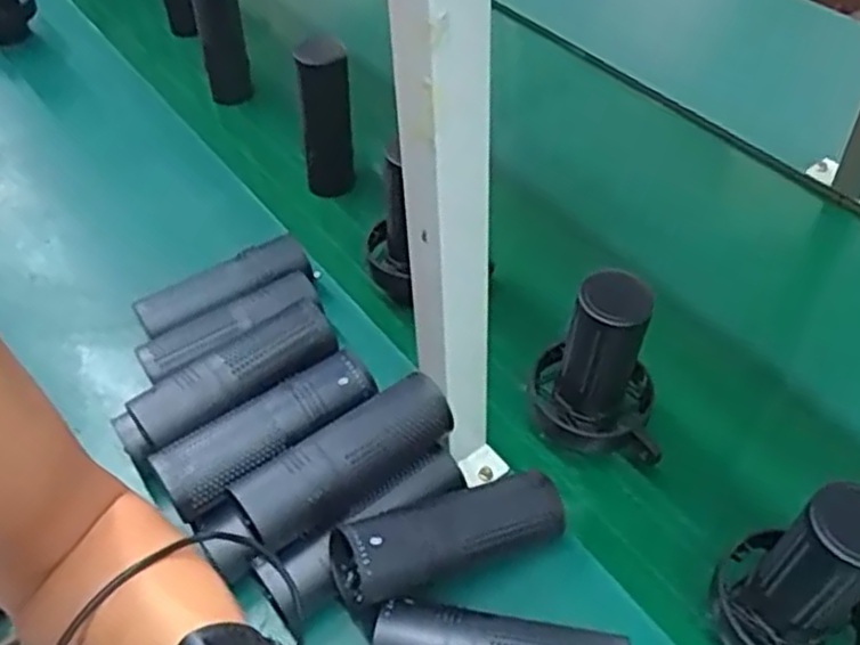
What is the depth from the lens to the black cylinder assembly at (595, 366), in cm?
61.9
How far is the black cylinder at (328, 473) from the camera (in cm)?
57.6
